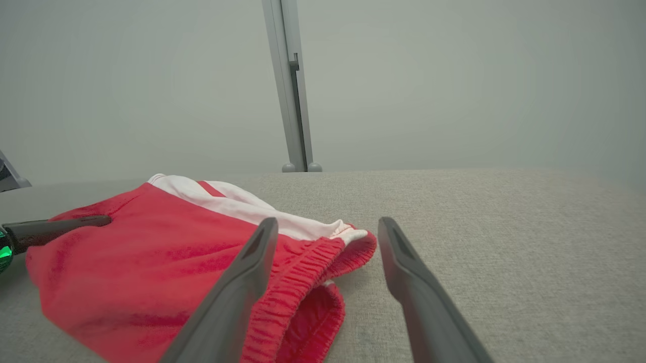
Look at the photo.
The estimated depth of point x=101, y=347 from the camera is 14.5 centimeters.
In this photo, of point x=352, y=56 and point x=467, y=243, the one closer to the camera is point x=467, y=243.
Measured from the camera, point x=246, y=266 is 7.8 centimeters away.
